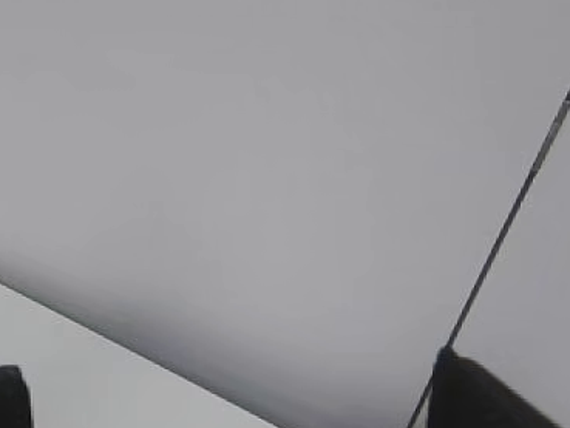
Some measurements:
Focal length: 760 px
Tell me the distance from the viewpoint to the spot at (119, 189). Answer in cm. Answer in a sentence.
Answer:
From where the picture was taken, the spot at (119, 189) is about 54.1cm away.
Looking at this photo, what's the depth of the spot at (522, 283)? Answer in cm. Answer in a sentence.
Answer:
The spot at (522, 283) is at a depth of 45.5cm.
what is distance of the spot at (25, 235) to the camera
Answer in cm. Answer in a sentence.
Answer:
The spot at (25, 235) sits 60.2cm from the camera.
Can you tell how far the spot at (14, 331) is from the camera? Answer in cm. Answer in a sentence.
Answer:
From where the picture was taken, the spot at (14, 331) is about 57.2cm away.
Give me the depth of the spot at (308, 152). Answer in cm. Answer in a sentence.
Answer:
The camera depth at the spot at (308, 152) is 46.7cm.
